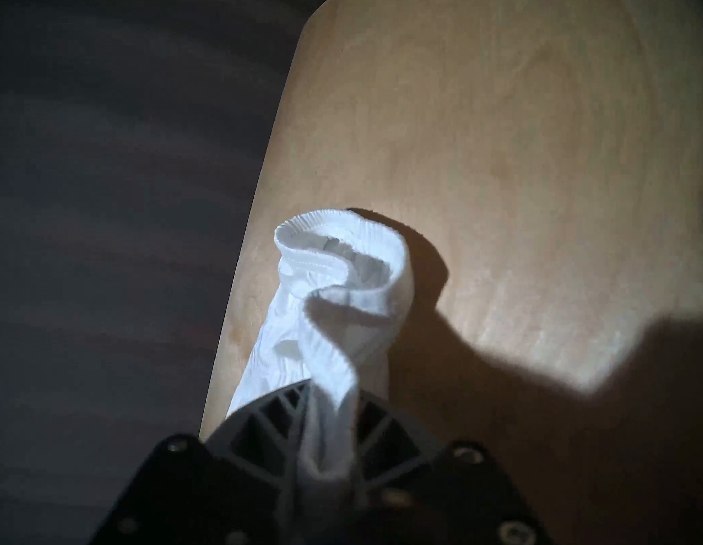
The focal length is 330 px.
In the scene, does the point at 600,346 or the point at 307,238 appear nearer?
the point at 600,346

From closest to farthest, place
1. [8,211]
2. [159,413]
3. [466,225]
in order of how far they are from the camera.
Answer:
1. [466,225]
2. [8,211]
3. [159,413]

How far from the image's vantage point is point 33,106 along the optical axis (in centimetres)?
53.2

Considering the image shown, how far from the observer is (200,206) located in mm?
770

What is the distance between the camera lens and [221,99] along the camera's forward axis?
2.382ft

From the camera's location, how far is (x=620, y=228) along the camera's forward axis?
0.238 feet

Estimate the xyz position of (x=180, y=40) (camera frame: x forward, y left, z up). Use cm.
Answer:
(64.6, 36.9, 52.0)

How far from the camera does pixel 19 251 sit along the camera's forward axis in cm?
58.8

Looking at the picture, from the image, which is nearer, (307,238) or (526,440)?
(526,440)

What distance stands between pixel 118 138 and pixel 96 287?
1.144 ft

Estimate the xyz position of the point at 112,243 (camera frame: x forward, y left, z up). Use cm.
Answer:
(69.1, 55.2, 7.3)

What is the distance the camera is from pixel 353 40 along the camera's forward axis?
21.0cm

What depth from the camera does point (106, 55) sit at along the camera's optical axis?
0.580 m

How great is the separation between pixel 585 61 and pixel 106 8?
90.4cm

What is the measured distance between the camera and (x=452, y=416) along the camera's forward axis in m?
0.100

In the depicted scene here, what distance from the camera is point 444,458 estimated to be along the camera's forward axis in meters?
0.071

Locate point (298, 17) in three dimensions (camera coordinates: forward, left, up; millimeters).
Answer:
(752, 122, 627)

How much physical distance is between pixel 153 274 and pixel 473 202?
833 millimetres

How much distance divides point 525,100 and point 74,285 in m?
0.907

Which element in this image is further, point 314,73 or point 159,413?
point 159,413

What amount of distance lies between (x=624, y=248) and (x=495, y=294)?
0.035m

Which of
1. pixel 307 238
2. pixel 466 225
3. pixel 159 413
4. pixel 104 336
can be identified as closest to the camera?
pixel 466 225

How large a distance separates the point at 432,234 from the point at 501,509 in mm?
89
